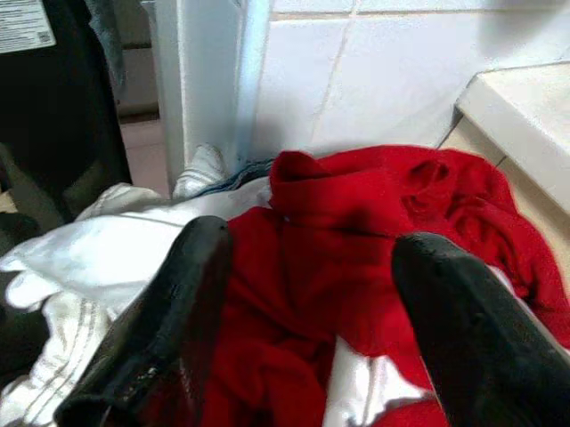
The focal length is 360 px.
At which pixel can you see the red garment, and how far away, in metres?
(356, 231), 0.170 metres

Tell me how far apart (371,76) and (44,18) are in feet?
0.965

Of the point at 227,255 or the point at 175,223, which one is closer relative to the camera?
the point at 227,255

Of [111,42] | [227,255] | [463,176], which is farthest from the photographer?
[111,42]

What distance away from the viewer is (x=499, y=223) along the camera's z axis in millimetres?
223

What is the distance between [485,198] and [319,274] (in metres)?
0.156

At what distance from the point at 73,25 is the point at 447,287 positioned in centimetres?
40.3

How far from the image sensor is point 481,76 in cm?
30.7

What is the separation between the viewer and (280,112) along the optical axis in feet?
0.831

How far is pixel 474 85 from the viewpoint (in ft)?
1.015

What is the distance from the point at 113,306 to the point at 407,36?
0.249 metres

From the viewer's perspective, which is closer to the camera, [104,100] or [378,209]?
[378,209]

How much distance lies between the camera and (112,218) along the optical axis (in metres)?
0.195

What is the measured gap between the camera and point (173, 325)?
6.1 cm

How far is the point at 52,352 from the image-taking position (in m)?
0.199

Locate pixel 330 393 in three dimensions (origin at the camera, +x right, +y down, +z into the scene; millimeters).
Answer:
(20, 75, 144)

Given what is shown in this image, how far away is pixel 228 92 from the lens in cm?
24.1

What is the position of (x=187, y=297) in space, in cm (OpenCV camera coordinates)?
(-1.7, 1.6, 6.5)
